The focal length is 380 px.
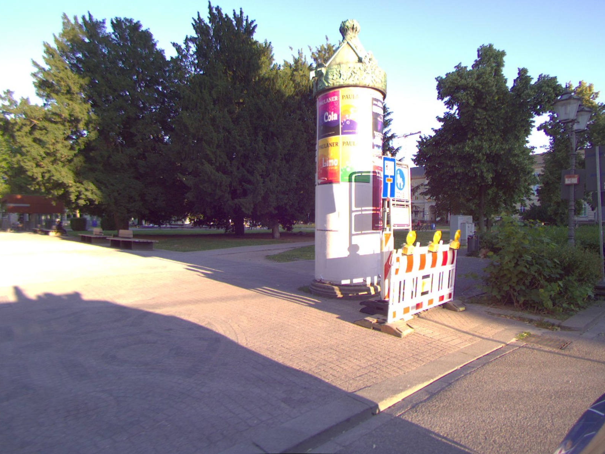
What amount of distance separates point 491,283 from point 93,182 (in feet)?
78.8

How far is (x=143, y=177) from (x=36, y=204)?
1106 inches

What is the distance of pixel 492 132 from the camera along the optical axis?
2431cm

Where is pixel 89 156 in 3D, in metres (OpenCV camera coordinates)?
(-15.17, -4.83, 26.51)

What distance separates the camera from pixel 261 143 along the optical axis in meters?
20.6

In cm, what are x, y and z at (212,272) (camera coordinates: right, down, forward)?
(-227, 109, 946)

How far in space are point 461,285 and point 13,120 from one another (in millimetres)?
27572

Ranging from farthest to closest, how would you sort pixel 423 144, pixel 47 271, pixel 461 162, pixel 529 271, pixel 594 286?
pixel 423 144 → pixel 461 162 → pixel 47 271 → pixel 594 286 → pixel 529 271

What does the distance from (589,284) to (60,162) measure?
96.5ft

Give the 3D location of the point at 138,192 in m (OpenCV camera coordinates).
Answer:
(-11.55, -2.33, 26.22)

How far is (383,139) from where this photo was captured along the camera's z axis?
735cm

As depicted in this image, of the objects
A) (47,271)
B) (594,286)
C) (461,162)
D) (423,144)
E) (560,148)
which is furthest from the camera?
(560,148)

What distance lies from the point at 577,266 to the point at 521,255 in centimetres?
100

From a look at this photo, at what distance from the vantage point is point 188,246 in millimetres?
18407

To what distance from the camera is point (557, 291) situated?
21.4ft

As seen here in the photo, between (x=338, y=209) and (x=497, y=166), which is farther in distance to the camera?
(x=497, y=166)

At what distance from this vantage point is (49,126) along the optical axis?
23.2 m

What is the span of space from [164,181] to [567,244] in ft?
83.1

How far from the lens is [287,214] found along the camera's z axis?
79.6 feet

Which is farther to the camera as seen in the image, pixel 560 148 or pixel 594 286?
pixel 560 148

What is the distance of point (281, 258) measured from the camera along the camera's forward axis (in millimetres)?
12942

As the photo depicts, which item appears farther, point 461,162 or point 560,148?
point 560,148

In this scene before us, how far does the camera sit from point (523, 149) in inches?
893
